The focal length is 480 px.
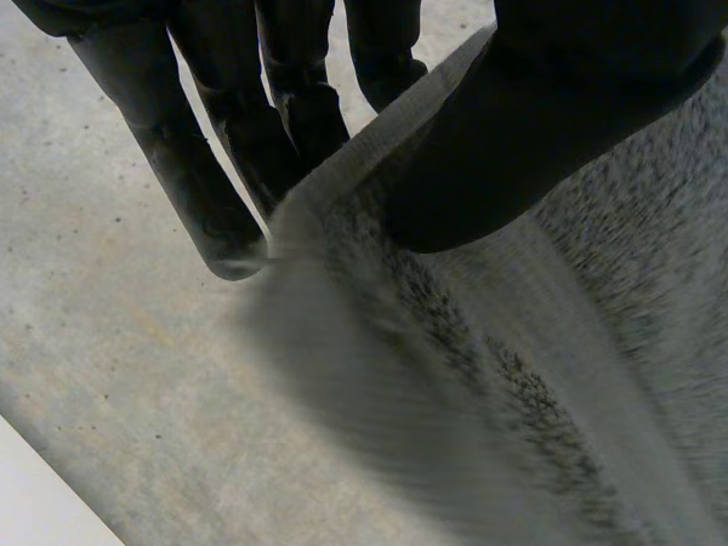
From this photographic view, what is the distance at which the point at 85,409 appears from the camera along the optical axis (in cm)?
66.5

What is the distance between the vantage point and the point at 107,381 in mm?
674

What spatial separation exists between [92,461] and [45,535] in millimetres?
95

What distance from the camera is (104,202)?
72.3 cm

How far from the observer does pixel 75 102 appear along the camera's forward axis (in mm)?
754

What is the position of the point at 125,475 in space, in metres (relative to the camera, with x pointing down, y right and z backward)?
(0.281, -0.331, -0.655)

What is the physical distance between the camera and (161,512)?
0.649 metres

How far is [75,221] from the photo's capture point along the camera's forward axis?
2.348ft

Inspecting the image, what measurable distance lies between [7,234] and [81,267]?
0.404ft

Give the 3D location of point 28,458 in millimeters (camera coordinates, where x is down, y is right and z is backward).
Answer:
(251, -455, -639)

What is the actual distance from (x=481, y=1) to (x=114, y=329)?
806 mm

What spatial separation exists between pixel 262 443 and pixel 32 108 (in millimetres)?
637

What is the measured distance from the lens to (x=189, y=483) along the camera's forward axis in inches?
25.93

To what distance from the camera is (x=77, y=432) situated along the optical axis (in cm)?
65.9

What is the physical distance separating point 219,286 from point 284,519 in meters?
0.345

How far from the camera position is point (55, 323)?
684 mm

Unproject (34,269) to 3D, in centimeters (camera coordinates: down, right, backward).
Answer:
(-0.4, -48.7, -69.7)

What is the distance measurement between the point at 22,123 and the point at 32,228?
177mm
